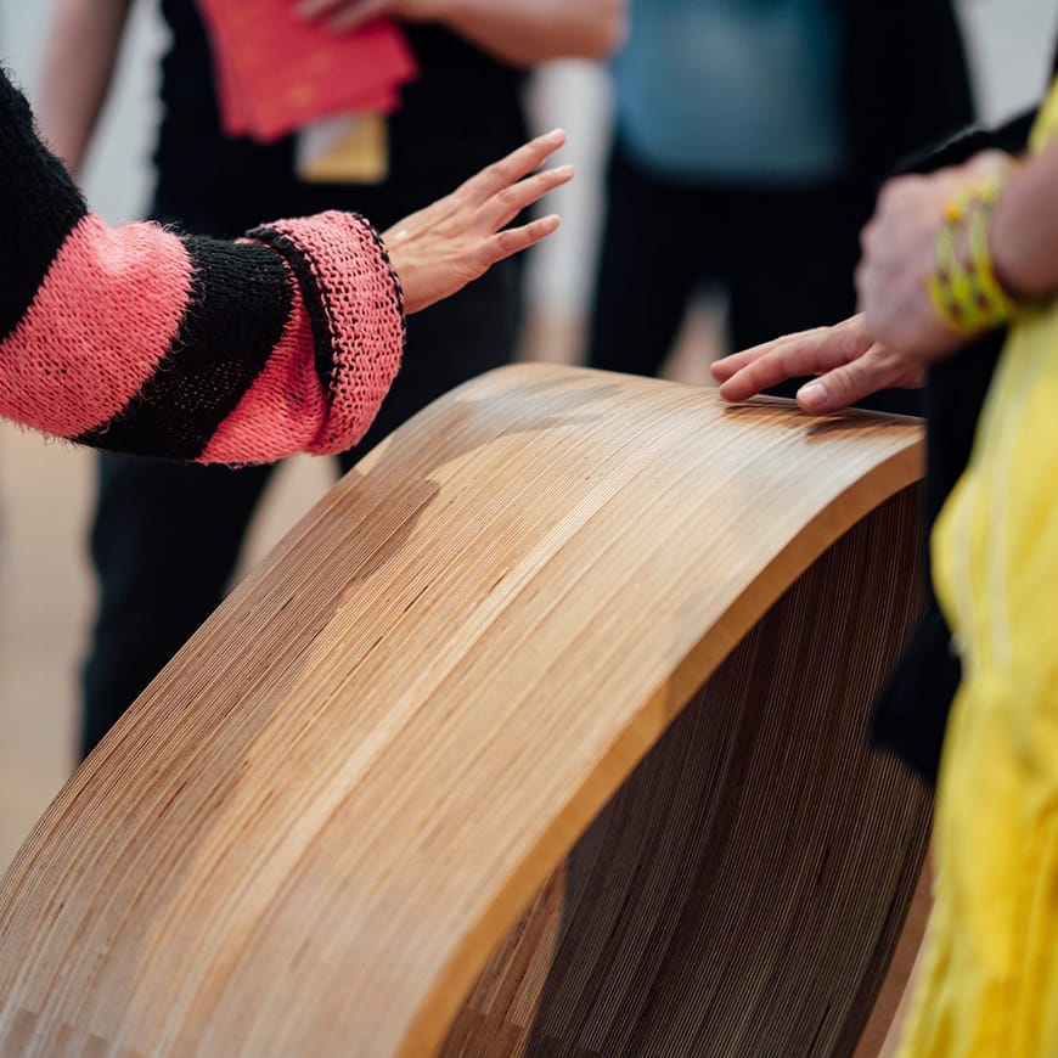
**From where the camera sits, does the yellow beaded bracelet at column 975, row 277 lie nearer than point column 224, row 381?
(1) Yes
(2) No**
1

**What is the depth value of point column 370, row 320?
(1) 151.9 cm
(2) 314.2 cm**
1

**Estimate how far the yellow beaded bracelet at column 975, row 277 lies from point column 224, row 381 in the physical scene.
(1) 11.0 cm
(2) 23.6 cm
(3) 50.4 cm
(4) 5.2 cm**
3

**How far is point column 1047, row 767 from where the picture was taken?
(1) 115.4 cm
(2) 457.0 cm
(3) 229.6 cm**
1

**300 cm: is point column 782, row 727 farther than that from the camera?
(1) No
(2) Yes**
1

